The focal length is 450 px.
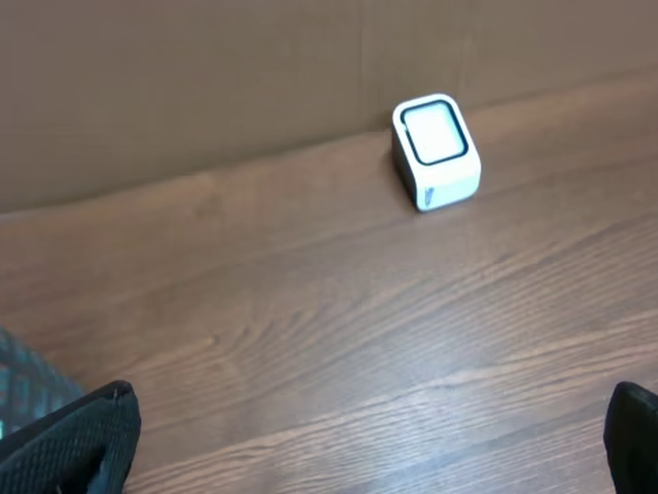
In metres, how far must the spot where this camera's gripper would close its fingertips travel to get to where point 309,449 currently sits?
0.395

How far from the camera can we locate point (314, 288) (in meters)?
0.543

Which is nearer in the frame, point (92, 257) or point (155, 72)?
point (155, 72)

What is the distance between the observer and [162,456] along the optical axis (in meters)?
0.461

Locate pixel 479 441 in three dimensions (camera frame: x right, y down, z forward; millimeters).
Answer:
(152, 197, 437)

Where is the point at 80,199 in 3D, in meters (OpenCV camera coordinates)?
(-0.346, -0.066, 0.648)

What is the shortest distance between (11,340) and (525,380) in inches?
18.13

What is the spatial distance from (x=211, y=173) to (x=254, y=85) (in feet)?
0.473

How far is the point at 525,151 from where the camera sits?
24.61 inches

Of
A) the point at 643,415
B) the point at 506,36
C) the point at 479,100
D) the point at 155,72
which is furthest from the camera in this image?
the point at 479,100

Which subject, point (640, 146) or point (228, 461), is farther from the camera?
point (640, 146)

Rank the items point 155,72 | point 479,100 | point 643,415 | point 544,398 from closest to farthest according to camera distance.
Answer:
point 643,415 → point 544,398 → point 155,72 → point 479,100

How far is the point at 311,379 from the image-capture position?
486 mm

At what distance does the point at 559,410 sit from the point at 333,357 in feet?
0.806

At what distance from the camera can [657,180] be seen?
580mm

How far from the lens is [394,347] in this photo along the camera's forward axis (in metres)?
0.495

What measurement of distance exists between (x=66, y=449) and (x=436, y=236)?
0.523 m

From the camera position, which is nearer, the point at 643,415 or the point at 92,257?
the point at 643,415

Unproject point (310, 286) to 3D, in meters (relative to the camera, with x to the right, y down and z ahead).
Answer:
(-0.021, 0.048, 0.545)

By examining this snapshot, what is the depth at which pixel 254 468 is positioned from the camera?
1.462ft

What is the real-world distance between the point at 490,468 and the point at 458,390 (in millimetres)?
80

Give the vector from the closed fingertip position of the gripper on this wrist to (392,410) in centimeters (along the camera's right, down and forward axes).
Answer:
(6.0, 13.7, 36.6)

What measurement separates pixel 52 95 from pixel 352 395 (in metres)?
0.484

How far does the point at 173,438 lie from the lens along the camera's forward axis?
0.469m

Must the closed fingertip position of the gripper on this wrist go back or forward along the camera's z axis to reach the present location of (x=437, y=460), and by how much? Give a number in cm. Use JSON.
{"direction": "forward", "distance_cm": 33.7}

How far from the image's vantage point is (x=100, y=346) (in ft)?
1.738

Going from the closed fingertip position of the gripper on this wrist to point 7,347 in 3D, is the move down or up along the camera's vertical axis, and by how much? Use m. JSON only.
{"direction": "down", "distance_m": 0.034}
